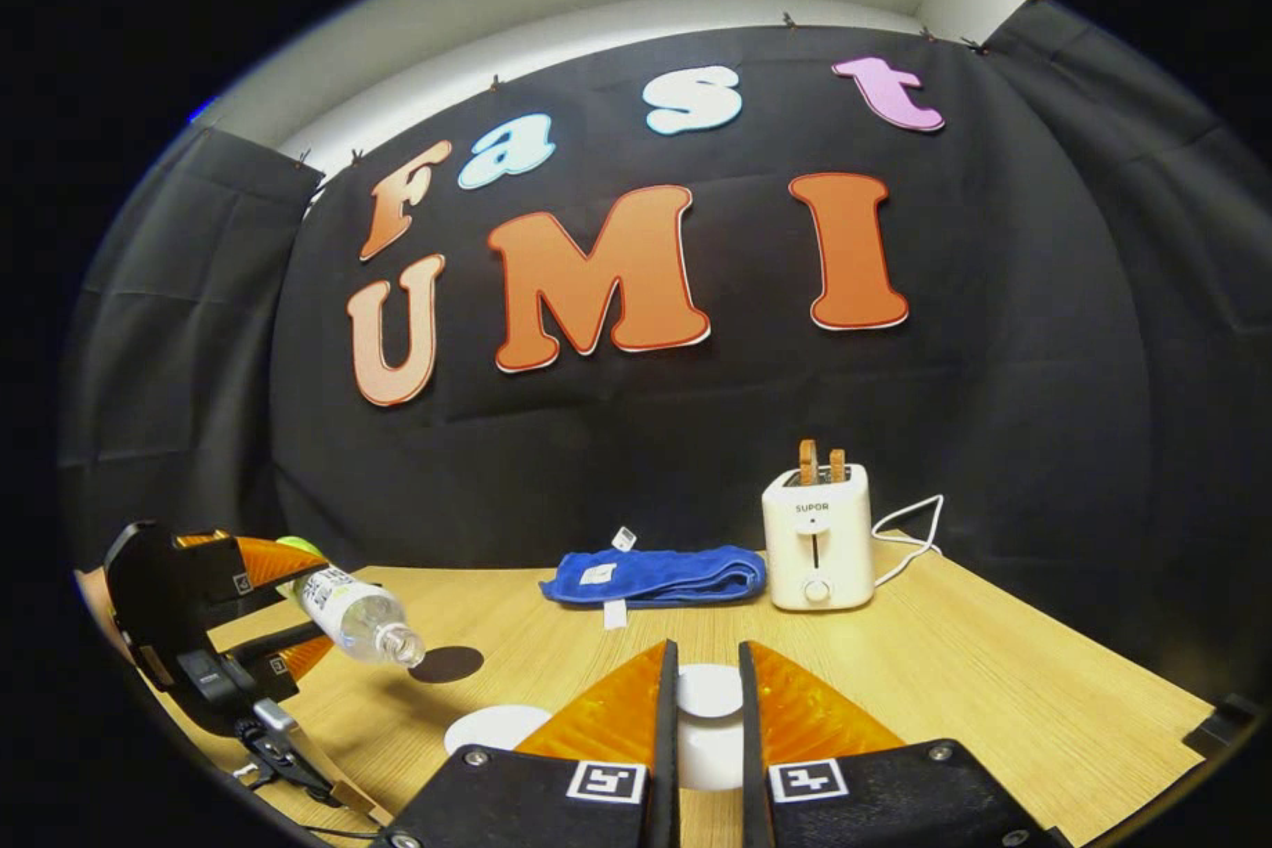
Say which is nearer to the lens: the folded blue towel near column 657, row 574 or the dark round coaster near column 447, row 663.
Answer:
The dark round coaster, I think.
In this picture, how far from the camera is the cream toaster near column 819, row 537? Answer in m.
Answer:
Its depth is about 0.421 m.
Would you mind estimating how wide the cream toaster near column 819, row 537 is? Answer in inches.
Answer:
Approximately 4.4 in.
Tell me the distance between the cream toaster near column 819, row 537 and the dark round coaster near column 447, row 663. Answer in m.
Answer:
It's about 0.427 m.
